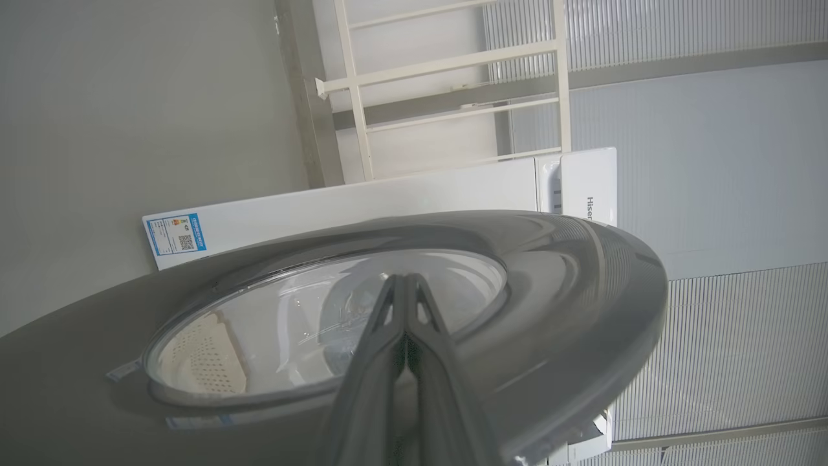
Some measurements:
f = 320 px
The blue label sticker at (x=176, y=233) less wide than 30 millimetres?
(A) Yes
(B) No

(B) No

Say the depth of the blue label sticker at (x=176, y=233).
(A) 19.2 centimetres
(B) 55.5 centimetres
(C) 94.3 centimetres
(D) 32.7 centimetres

(B) 55.5 centimetres

